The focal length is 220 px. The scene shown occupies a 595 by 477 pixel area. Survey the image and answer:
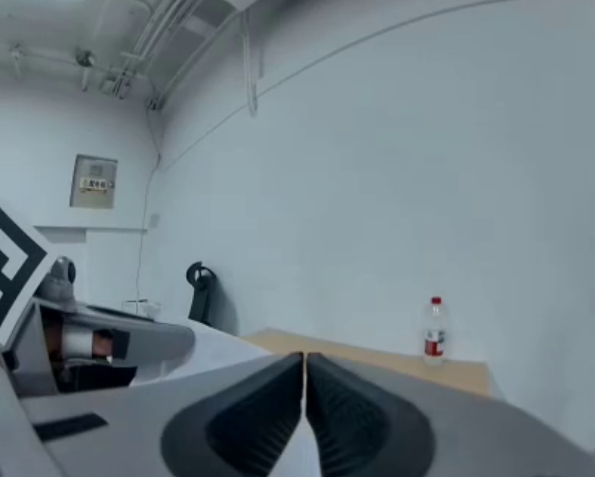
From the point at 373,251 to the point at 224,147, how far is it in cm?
123.7

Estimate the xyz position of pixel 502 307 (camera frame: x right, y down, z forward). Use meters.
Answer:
(0.653, 0.220, 0.536)

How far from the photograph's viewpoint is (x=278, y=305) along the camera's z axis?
1114mm

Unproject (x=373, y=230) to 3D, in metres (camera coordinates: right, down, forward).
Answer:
(0.293, -0.032, 0.827)

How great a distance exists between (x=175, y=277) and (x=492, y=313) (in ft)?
7.190

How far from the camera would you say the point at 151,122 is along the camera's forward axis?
2268 millimetres

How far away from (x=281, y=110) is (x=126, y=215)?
203.9 centimetres

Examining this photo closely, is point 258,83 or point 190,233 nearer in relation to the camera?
point 258,83

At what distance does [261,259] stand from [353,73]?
41.04 inches

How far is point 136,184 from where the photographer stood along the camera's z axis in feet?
7.105

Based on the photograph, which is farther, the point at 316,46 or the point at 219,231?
the point at 219,231

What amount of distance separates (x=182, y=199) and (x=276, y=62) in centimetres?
130.9

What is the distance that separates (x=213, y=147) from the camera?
1.554 m

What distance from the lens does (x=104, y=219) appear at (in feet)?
6.273

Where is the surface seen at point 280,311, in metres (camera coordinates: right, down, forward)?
(-0.089, 0.376, 1.110)

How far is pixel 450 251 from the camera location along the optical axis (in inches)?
25.75

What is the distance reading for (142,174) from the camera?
2.210 meters

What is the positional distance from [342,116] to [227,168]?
84.7 centimetres

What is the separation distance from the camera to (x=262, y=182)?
121.1 cm

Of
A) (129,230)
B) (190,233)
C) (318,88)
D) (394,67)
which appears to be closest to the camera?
(394,67)

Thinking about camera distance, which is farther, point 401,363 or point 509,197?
point 401,363

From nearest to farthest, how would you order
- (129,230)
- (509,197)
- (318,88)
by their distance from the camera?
(509,197)
(318,88)
(129,230)

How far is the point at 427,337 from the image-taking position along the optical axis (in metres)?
0.639
